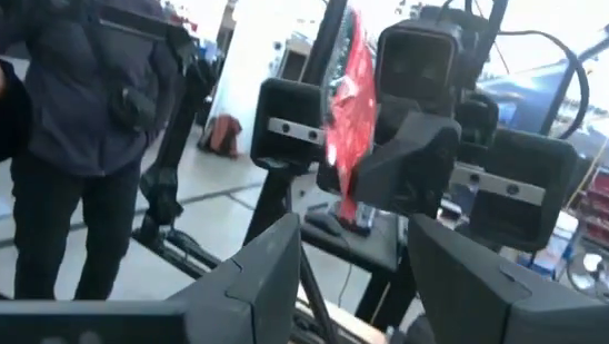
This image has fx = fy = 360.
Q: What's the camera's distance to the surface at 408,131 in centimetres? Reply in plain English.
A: Depth: 19.1 centimeters.
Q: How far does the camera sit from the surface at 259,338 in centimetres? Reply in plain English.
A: That's 6.3 centimeters.
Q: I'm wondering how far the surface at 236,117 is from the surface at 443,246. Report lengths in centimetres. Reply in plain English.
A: I get 467.6 centimeters.
